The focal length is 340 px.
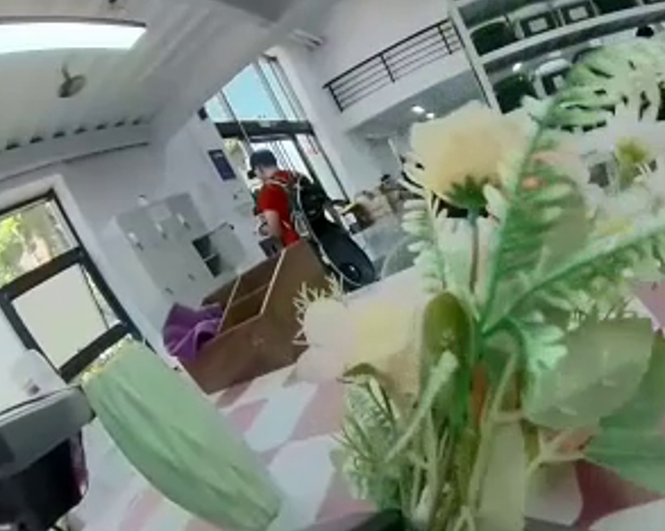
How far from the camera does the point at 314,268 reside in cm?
50.8

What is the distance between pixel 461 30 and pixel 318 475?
103.69 inches

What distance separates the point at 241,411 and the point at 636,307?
379 mm

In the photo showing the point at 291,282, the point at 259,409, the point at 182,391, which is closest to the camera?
the point at 182,391

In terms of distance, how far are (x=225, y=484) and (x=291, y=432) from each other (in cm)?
10.1

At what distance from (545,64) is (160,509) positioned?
9.093 ft

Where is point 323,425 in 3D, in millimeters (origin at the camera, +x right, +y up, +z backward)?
(-11, -117, -241)

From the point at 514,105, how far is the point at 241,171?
398.7 cm

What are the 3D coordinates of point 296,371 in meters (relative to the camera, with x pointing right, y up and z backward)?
(-0.043, -0.114, -0.379)

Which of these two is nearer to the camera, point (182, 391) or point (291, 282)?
point (182, 391)

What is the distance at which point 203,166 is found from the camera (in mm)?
4606

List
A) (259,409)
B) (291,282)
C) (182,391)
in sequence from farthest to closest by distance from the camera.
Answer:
(291,282) → (259,409) → (182,391)

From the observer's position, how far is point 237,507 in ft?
0.540

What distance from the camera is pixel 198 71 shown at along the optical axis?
11.210ft

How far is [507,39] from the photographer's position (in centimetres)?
200.1

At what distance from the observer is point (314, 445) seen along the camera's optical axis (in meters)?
0.224

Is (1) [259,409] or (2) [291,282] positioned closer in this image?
(1) [259,409]

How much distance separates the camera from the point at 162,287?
3.006 meters

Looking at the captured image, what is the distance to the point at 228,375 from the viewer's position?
46.1 cm

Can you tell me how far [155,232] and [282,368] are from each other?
317.3cm

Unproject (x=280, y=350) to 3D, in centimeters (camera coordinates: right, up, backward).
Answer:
(-6.4, -9.7, -40.7)

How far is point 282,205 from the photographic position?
248.8cm
